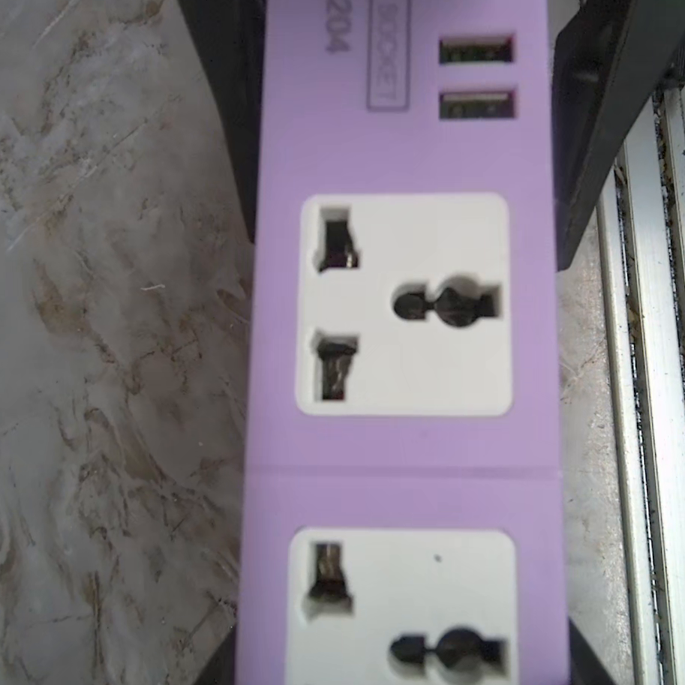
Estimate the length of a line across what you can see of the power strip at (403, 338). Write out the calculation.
Actual size ≈ 5.0 cm
Opposite edges: (253, 338), (556, 338)
Apparent size = 556 − 253 = 303 px
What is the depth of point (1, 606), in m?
0.321
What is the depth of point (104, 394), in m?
0.343
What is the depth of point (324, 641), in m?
0.075
